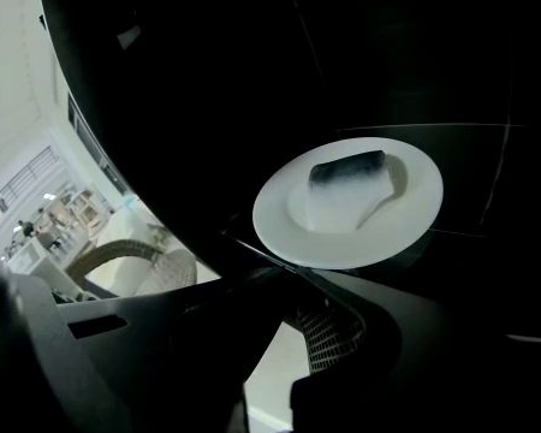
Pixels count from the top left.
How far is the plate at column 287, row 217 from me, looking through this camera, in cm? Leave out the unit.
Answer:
14.8
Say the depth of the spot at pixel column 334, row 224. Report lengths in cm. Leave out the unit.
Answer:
12.7
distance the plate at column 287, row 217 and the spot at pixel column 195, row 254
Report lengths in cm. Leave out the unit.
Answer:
10.6
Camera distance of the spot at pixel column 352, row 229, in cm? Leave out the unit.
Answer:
12.1
